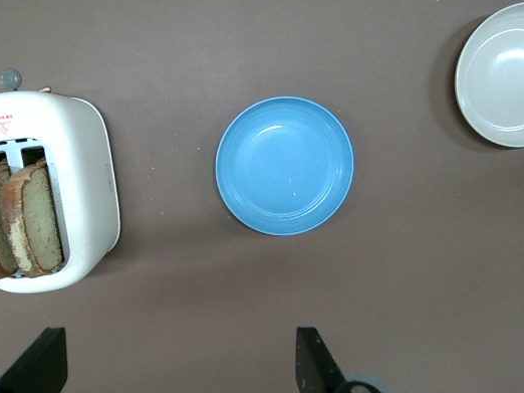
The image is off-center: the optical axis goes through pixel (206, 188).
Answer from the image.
**Question:** If the gripper had to move its fingertip point to the toaster, what x, y, z displacement in m along the camera axes (x right, y down, z forward) would that be?
**Answer:** (-0.184, -0.125, 0.241)

